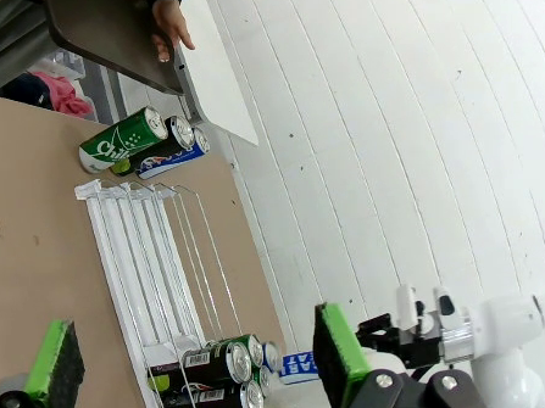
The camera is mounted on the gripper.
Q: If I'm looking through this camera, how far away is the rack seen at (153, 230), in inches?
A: about 28.8 in
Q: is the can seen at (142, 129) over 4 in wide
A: no
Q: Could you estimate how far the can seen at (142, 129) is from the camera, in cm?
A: about 58.2 cm
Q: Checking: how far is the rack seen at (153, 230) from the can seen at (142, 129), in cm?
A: about 21.2 cm
